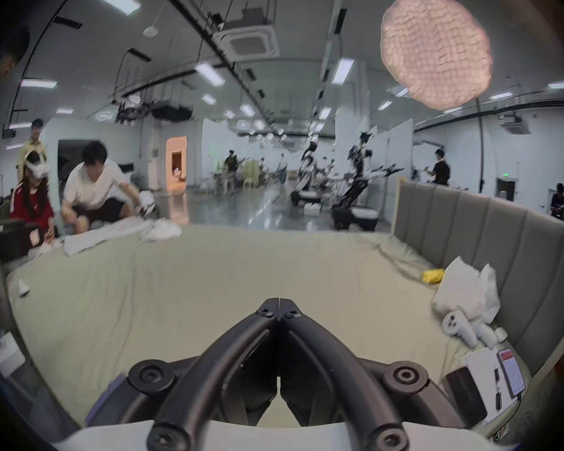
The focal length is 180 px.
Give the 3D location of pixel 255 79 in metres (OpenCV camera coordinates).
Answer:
(-0.982, -5.373, 5.388)

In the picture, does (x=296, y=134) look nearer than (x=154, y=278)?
No

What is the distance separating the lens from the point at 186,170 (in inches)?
253.71

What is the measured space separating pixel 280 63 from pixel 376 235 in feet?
21.607

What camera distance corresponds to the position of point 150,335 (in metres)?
0.301

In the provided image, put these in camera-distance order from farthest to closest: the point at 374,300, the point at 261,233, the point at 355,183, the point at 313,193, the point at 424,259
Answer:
1. the point at 313,193
2. the point at 355,183
3. the point at 261,233
4. the point at 424,259
5. the point at 374,300

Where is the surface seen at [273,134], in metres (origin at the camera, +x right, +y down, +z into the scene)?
(-0.343, -3.494, 6.535)

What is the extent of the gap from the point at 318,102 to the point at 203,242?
23.614 feet

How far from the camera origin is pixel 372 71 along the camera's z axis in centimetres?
439.3

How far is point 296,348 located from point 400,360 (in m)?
0.393

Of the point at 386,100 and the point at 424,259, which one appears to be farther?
the point at 386,100

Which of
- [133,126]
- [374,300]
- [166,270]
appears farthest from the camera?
[133,126]

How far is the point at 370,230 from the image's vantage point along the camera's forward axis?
8.297ft

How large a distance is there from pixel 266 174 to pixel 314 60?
4453mm

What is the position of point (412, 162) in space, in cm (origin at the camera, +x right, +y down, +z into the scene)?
(185.4, -87.8, 209.3)

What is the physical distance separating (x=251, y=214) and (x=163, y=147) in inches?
227.35

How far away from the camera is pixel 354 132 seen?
517.4 centimetres

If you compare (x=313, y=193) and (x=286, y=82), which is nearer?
(x=313, y=193)

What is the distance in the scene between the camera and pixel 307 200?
4.002 meters

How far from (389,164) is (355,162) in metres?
0.938

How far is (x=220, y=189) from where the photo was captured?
5958 millimetres

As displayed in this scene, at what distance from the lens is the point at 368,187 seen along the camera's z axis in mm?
4048

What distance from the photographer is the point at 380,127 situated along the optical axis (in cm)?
561.0
